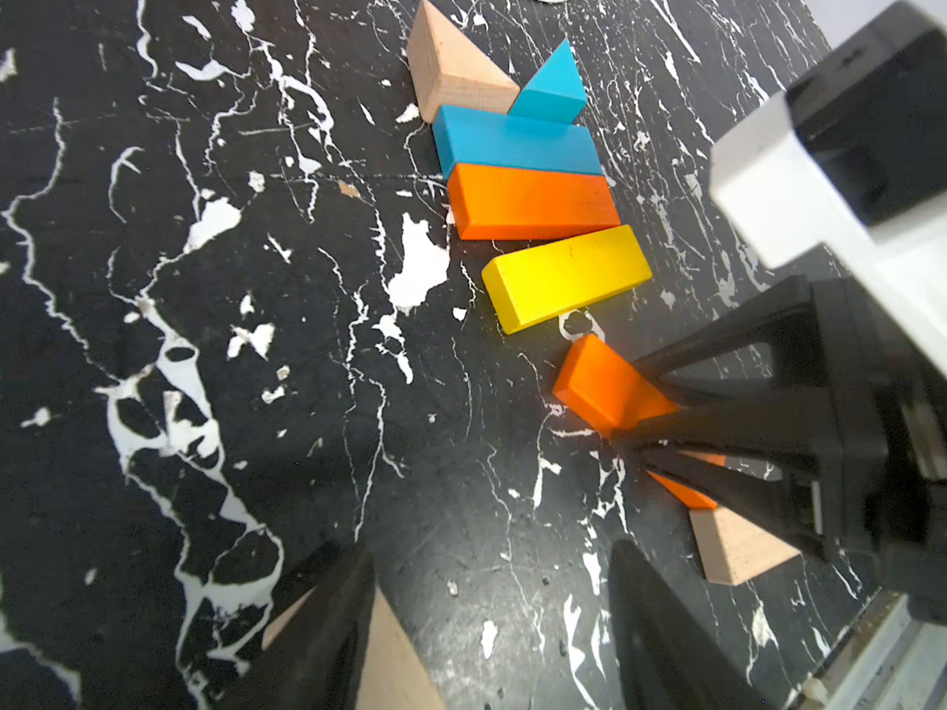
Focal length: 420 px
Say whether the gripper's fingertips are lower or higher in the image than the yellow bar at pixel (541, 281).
lower
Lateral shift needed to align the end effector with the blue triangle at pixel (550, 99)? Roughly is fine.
right: 3 cm
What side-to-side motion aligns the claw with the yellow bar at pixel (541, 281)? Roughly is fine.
right: 2 cm
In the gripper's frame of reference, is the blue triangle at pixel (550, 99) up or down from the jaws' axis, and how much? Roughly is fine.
up: 9 cm
